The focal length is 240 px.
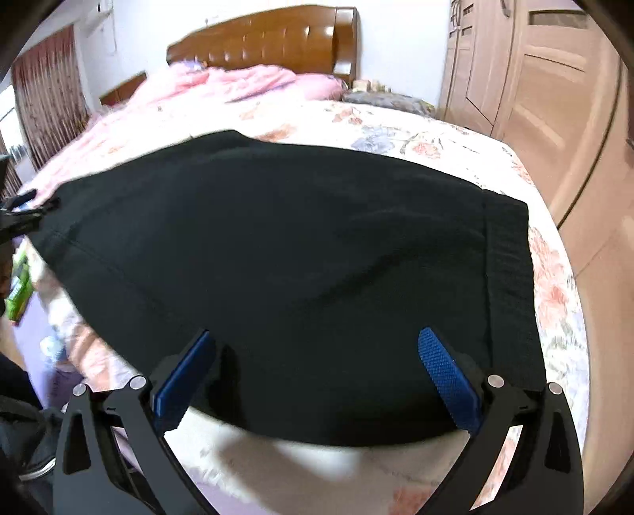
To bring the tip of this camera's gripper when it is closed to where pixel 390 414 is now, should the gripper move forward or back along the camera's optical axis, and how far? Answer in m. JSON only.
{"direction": "back", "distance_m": 0.026}

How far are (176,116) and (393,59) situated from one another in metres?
1.456

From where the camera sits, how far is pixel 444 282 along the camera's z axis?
0.140 metres

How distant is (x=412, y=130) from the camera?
331 millimetres

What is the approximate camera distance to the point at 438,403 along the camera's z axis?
4.04 inches

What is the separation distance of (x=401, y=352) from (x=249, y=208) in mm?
153

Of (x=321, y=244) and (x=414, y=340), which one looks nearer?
(x=414, y=340)

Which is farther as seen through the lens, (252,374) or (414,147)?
(414,147)

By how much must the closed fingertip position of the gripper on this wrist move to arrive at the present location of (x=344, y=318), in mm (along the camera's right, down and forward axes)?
(13, -5, 5)

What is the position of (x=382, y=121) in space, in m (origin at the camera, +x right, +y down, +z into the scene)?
(0.106, -0.235, 0.350)

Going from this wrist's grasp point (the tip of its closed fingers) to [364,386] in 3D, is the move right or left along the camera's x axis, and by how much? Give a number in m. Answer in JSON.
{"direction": "right", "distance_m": 0.022}

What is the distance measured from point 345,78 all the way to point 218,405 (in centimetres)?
174.6

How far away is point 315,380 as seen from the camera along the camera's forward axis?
116 millimetres

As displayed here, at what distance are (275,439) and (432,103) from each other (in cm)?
188.6

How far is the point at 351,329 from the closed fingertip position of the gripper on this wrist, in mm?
17

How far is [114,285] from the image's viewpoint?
156mm

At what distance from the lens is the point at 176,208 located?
0.200 metres

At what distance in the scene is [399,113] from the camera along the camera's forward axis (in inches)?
15.07

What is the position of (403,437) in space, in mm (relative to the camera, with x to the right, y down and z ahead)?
(45, 94, 101)

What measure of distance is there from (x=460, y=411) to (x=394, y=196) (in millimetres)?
160

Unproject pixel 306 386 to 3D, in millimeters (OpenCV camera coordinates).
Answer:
(-6, 64, 114)

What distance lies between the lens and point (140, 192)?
0.230 m

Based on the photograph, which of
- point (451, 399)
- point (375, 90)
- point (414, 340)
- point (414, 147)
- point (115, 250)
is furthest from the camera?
point (375, 90)

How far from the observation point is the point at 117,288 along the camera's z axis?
0.505 feet

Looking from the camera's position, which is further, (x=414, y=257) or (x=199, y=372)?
(x=414, y=257)

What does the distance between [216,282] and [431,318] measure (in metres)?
0.136

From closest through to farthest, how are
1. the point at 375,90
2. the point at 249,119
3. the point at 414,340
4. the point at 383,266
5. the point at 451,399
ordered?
the point at 451,399, the point at 414,340, the point at 383,266, the point at 249,119, the point at 375,90
